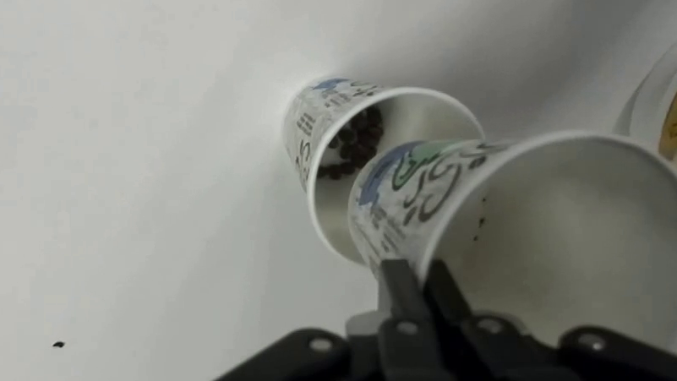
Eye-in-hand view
(1) Please determine how far apart the surface at <324, 296> and the surface at <592, 24> are. Use centimeters.
Solution: 24.9 centimetres
(2) Distance of the surface at <146, 331> relative to the surface at <328, 273>? Use centimeters.
Solution: 12.5 centimetres
(3) Is it the surface at <324, 296> or the surface at <73, 163> that's farther from the camera?
Solution: the surface at <324, 296>
(4) Compute the depth of the surface at <98, 235> in camera coordinates. Use centimeters.
Solution: 35.9 centimetres
(5) how far between the surface at <592, 49> and the surface at <73, 163>
Use centimeters.
Solution: 33.3 centimetres
(6) Where along the depth axis is the surface at <328, 273>, counting from the camera? Use centimeters.
Solution: 41.7 centimetres
(7) I'm checking: the surface at <592, 24> further than 22 centimetres from the camera? Yes or no?
Solution: yes
(8) Tell me the distance from the camera to the surface at <592, 49>. Use centimeters.
Solution: 42.1 centimetres
